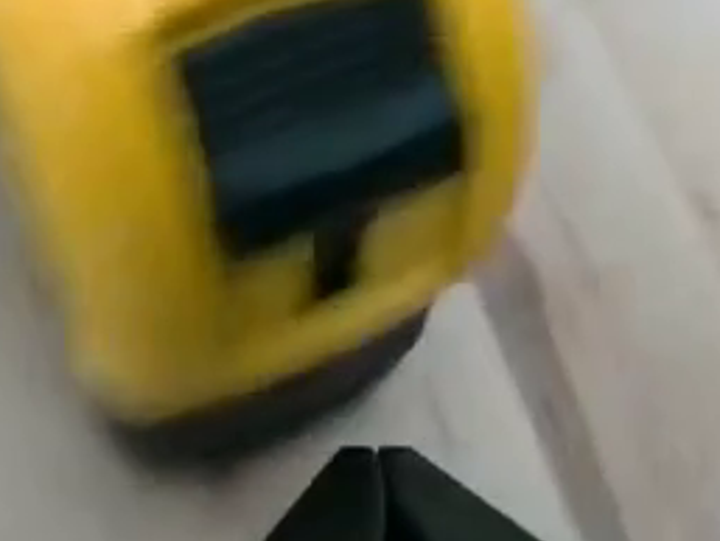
Q: Tell me: the point at x=217, y=161 or the point at x=547, y=152, which is nearer the camera?
A: the point at x=217, y=161
Q: Tell me: the point at x=65, y=121 or the point at x=603, y=253, which is nearer the camera?
A: the point at x=65, y=121
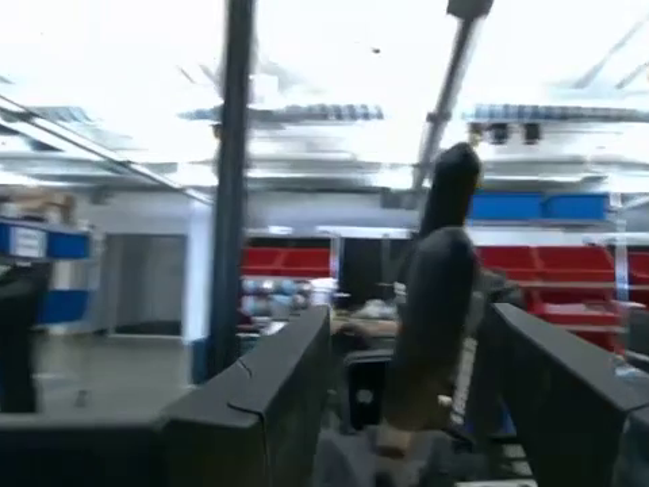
Q: Tell me: the point at x=106, y=287 or the point at x=110, y=92, which is nearer the camera?
A: the point at x=110, y=92
Q: Tell me: the point at x=79, y=275 or the point at x=27, y=168, which is nearer the camera?
A: the point at x=79, y=275
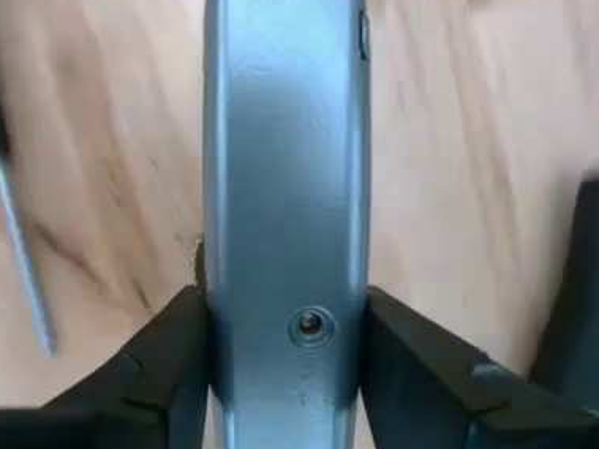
Q: Tell me: the point at x=410, y=298 or the point at x=308, y=418, which is nearer the camera?
A: the point at x=308, y=418
Q: Tell me: the point at x=406, y=87 or the point at x=509, y=391, which is nearer the camera?
A: the point at x=509, y=391
